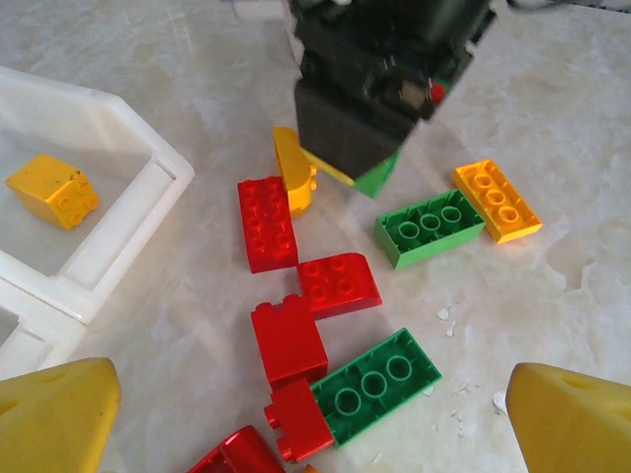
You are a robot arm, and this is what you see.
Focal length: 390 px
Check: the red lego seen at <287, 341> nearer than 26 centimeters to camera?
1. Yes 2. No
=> 1
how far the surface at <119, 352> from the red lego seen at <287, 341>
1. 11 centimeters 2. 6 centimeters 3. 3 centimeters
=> 1
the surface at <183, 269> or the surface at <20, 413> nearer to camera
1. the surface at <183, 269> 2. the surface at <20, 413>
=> 2
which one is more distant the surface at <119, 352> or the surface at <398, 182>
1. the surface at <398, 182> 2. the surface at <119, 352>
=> 1
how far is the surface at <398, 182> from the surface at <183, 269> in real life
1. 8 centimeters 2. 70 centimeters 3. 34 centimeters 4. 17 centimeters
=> 4
